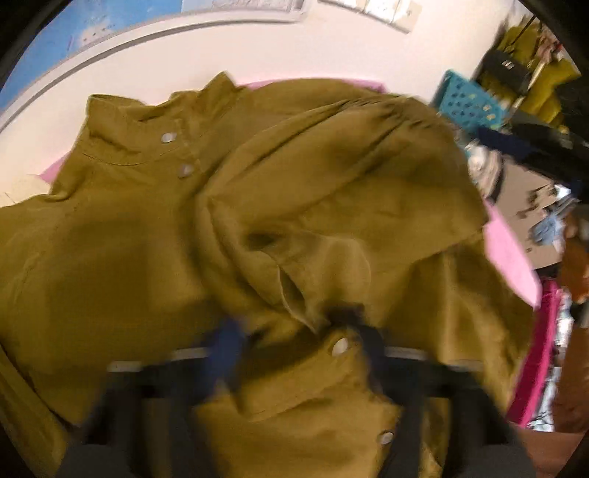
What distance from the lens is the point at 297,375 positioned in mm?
92

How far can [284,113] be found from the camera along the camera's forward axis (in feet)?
0.76

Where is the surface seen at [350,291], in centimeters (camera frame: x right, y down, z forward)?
(2.7, 1.9, 10.6)

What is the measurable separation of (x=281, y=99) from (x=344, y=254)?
0.23 metres

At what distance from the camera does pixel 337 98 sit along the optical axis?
0.24 m

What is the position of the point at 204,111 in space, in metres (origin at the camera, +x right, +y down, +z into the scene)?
(-0.109, -0.169, 0.218)

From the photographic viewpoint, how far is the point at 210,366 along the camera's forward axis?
2.89 inches

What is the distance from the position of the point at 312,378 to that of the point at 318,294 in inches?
1.58

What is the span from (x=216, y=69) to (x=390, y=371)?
31.8 centimetres

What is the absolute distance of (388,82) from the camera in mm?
318

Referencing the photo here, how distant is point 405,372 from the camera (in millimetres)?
63

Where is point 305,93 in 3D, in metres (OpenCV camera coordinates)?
(0.013, -0.201, 0.236)

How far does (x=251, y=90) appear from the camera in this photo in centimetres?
23.3

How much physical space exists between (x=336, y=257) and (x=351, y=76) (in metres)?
0.33

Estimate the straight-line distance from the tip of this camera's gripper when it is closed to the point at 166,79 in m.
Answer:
0.28

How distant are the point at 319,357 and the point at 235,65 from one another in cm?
30.5

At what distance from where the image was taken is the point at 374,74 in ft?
0.94

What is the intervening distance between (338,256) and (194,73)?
0.27 meters

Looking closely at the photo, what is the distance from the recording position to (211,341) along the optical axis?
0.266 ft
